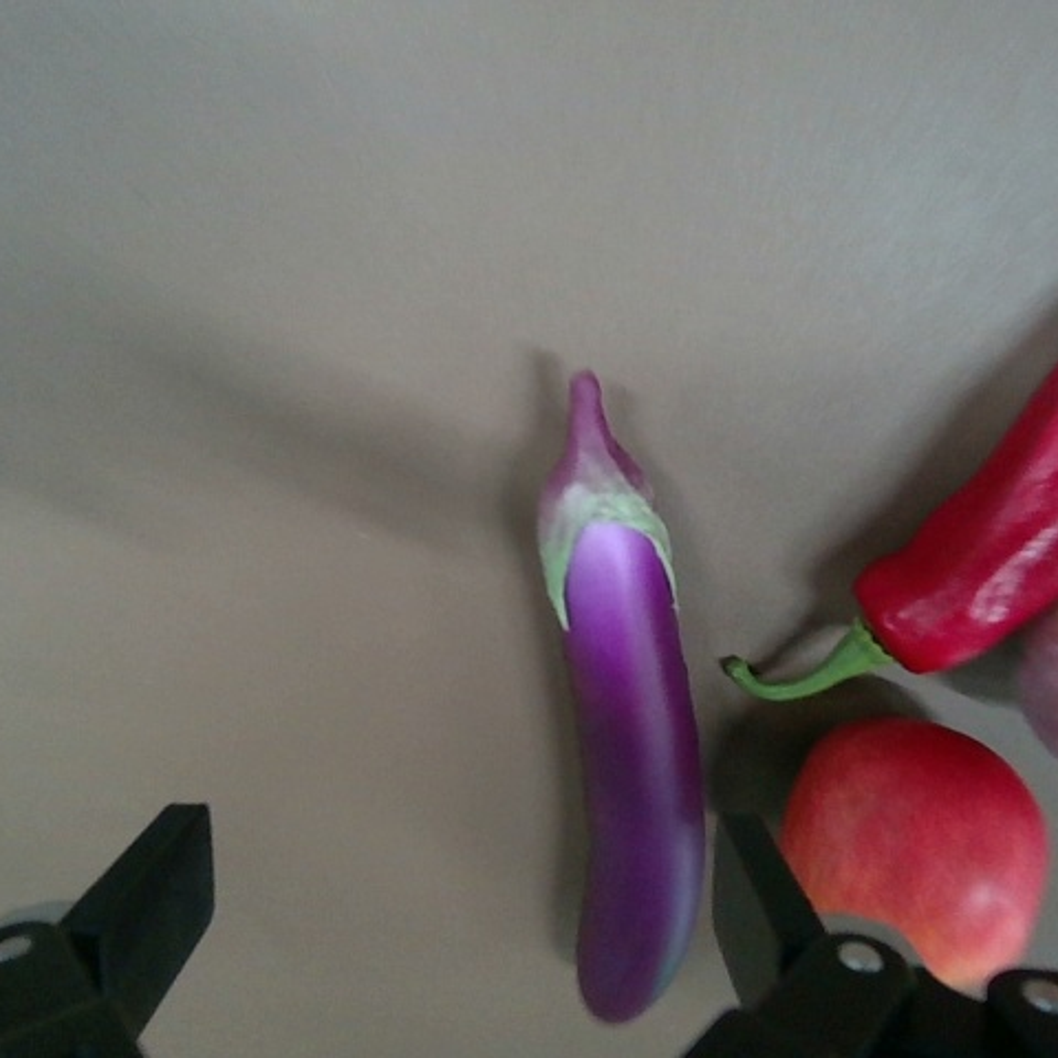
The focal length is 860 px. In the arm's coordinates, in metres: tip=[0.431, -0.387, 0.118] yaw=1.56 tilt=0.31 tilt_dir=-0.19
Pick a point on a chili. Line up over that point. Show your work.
Chili: at (1043, 516)
Going straight down, the gripper lands at: (506, 581)
Gap right in the picture ≈ 0.145 m
Gap up in the picture ≈ 0.038 m
Picture right, in the arm's axes = (cos(yaw), sin(yaw)) = (cos(1.56), sin(1.56)) = (0.011, 1.000)
Picture up, in the arm's axes = (-sin(yaw), cos(yaw)) = (-1.000, 0.011)
Move = gap right × picture right + gap up × picture up = 0.145 × (0.011, 1.000) + 0.038 × (-1.000, 0.011) = (-0.036, 0.145) m
Goal = tip + move = (0.431, -0.387) + (-0.036, 0.145) = (0.395, -0.242) m
Length of the move = √((-0.036)² + 0.145²) = 0.149 m
Lined up already (within 0.02 m)? 0.149 ≥ 0.02, so no
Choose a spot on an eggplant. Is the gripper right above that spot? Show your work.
Eggplant: at (633, 748)
Going straight down, the gripper lands at: (506, 581)
Gap right in the picture ≈ 0.040 m
Gap up in the picture ≈ -0.041 m
Picture right, in the arm's axes = (cos(yaw), sin(yaw)) = (cos(1.56), sin(1.56)) = (0.011, 1.000)
Picture up, in the arm's axes = (-sin(yaw), cos(yaw)) = (-1.000, 0.011)
Move = gap right × picture right + gap up × picture up = 0.040 × (0.011, 1.000) + (-0.041) × (-1.000, 0.011) = (0.041, 0.040) m
Goal = tip + move = (0.431, -0.387) + (0.041, 0.040) = (0.472, -0.347) m
Length of the move = √(0.041² + 0.040²) = 0.057 m
Lined up (within 0.02 m)? 0.057 ≥ 0.02, so no
